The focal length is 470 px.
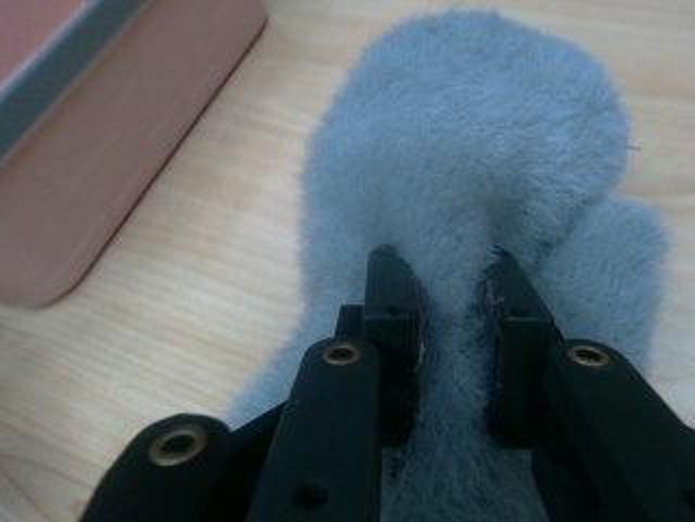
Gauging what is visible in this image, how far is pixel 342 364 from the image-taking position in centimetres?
7.0

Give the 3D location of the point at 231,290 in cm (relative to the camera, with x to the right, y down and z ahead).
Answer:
(-5.6, 1.4, 23.6)

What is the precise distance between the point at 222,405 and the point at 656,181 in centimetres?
22.1

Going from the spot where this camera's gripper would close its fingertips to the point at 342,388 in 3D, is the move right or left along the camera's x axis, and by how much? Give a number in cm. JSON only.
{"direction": "left", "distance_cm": 2.0}

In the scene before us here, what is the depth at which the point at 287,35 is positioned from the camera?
0.323m

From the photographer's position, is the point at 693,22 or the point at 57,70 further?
the point at 693,22

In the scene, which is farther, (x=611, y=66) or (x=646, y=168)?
(x=611, y=66)

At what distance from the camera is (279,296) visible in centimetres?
22.8

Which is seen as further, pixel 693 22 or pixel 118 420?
pixel 693 22

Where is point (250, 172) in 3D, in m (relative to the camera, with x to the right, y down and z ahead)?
(-0.053, -0.049, 0.270)

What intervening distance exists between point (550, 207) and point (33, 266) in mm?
232

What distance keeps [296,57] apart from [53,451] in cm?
25.3

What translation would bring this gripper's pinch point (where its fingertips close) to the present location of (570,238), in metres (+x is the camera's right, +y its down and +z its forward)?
(0.038, -0.012, 0.005)

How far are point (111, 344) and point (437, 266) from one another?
0.198 m

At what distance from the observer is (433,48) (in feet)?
0.374

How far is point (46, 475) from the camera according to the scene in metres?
0.213

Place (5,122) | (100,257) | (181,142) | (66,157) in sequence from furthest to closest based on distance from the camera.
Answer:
(181,142) > (100,257) > (66,157) > (5,122)

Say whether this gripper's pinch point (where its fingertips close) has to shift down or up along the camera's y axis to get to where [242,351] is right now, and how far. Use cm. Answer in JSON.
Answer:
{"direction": "down", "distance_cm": 3.4}

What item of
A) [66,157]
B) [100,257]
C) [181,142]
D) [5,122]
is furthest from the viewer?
[181,142]

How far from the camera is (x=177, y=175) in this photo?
282 mm

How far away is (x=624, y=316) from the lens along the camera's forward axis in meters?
0.106

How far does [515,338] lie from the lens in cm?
7.4

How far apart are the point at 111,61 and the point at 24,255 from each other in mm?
98

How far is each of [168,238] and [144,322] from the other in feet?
0.157

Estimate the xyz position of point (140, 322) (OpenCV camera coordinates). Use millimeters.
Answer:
(-100, 30, 240)

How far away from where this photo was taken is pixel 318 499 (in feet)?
0.158

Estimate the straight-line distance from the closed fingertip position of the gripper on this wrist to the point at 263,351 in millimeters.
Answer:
124
